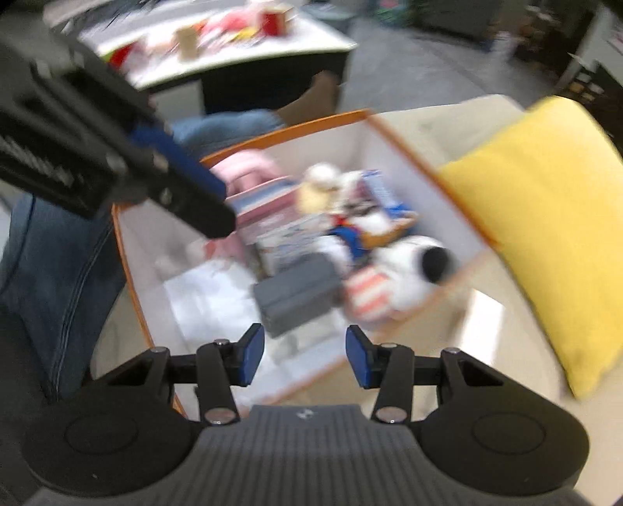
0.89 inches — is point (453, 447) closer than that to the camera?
nope
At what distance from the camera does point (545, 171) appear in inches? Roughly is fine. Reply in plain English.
Estimated at 11 inches.
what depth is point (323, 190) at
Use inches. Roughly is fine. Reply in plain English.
11 inches from the camera.
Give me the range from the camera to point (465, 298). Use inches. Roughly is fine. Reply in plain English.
Around 12 inches.
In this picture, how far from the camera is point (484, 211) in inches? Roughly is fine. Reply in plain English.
It's 13 inches away.
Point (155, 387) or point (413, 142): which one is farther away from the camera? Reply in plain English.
I think point (413, 142).
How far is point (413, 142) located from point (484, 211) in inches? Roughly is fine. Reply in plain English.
Somewhere around 8 inches.
